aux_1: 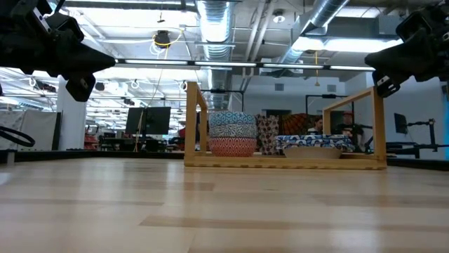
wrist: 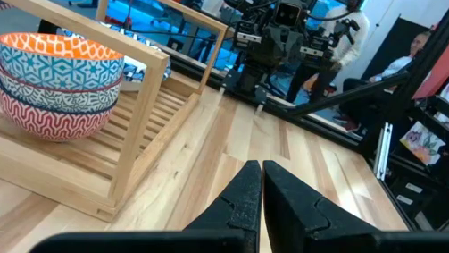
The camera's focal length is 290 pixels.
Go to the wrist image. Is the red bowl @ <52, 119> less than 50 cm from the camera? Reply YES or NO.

YES.

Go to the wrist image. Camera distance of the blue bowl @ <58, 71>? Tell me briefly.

28.5 cm from the camera.

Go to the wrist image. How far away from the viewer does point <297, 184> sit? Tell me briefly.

8.3 cm from the camera.

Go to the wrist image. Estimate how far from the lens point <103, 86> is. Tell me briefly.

32.1 cm, roughly.

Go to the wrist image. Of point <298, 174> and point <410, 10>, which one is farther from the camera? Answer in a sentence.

Point <410, 10> is further.

